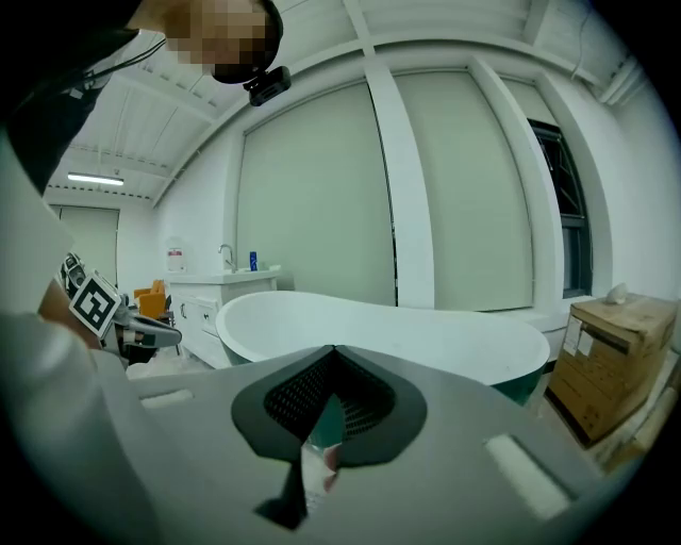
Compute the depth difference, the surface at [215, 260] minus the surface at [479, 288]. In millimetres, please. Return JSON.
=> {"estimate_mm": 706}
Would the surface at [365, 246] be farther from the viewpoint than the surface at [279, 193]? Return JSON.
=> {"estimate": false}
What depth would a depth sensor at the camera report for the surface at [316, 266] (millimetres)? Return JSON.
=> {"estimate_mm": 1276}
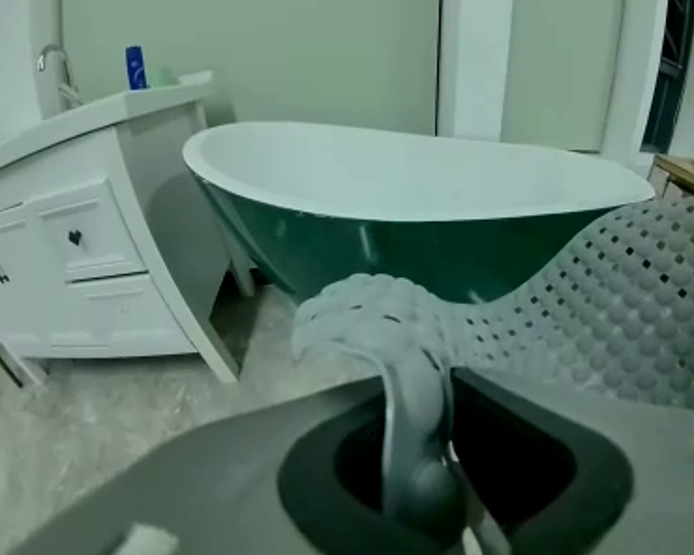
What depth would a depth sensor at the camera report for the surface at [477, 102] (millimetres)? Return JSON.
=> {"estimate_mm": 800}
